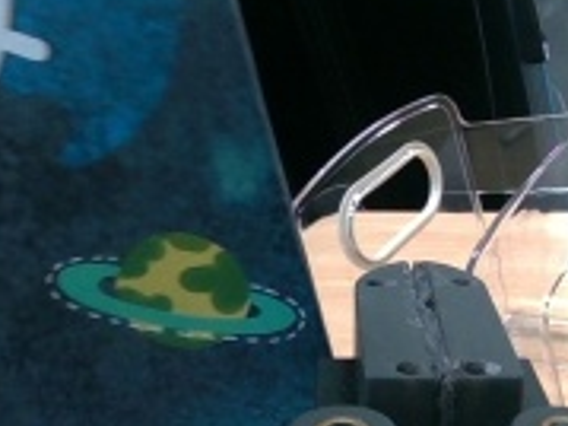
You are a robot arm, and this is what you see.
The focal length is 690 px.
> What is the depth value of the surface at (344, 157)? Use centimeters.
30.8 centimeters.
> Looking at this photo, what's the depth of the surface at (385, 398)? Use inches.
3.0 inches.
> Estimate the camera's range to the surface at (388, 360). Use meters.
0.080 meters.
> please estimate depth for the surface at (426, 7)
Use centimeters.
129.1 centimeters.
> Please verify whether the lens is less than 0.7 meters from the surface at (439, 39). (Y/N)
N.
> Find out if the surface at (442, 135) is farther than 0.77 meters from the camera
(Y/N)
N.
